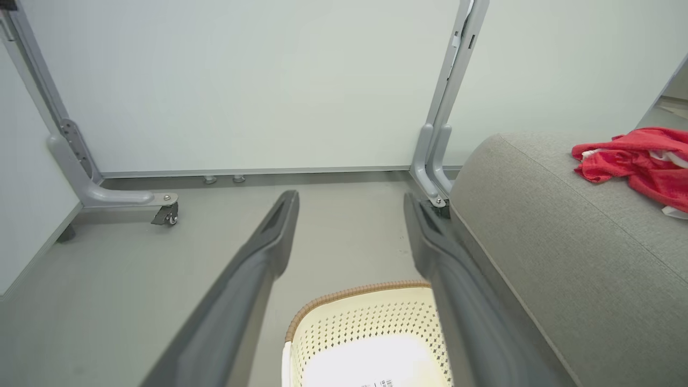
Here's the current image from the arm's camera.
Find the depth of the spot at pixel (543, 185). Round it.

0.47 metres

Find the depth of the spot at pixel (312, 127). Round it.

0.78 metres

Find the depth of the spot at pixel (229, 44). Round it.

0.60 metres

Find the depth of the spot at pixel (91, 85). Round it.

0.59 metres

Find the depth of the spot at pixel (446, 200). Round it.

0.82 metres

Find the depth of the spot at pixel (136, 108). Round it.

0.64 metres

